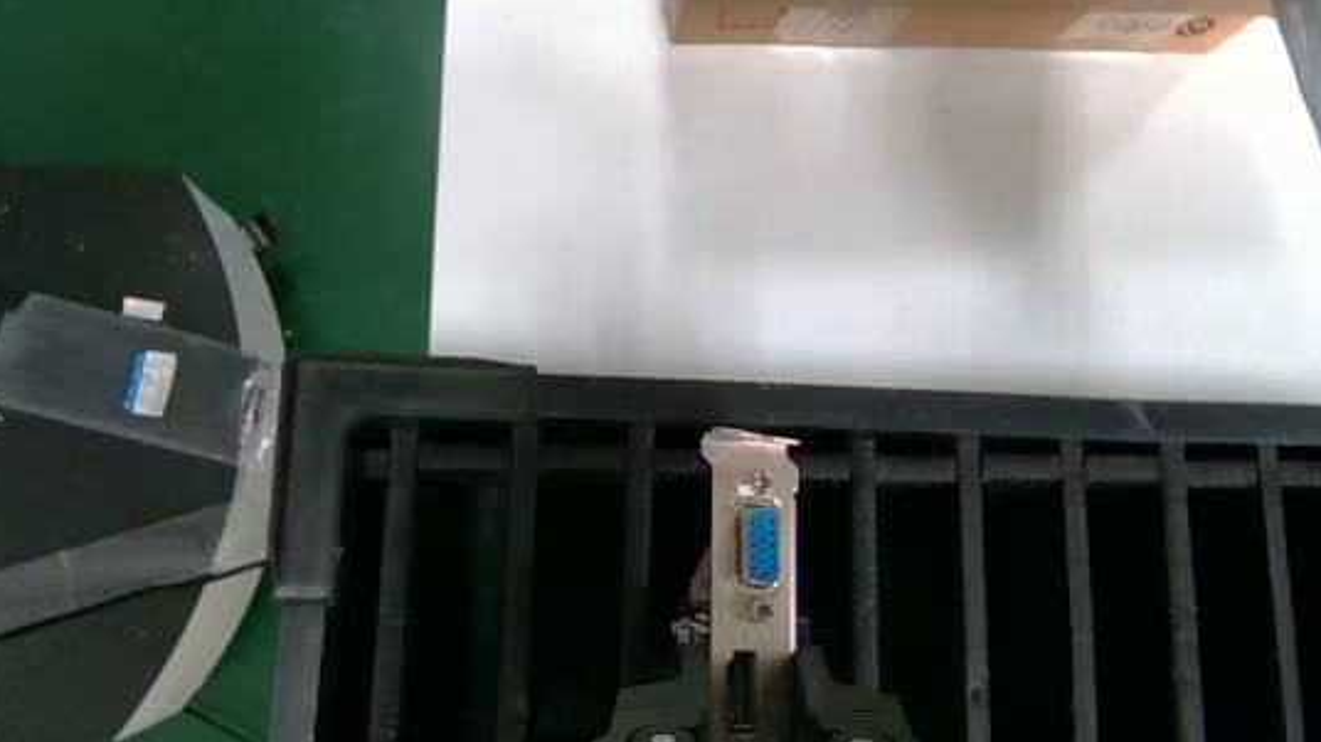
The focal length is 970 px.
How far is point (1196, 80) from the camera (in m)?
0.531
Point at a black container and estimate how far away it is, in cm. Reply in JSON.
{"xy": [1191, 619], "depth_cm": 34.5}
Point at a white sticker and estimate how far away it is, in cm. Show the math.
Pixel: (149, 385)
Edge pixels: (143, 415), (158, 352)
Size in the image = sqrt((158 - 143)**2 + (415 - 352)**2) = 65 px
Physical size ~ 5.6 cm
Distance = focal length * physical size / size in the image = 970 * 5.6 / 65 = 83.6 cm
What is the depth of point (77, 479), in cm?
83.4
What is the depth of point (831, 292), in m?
0.479
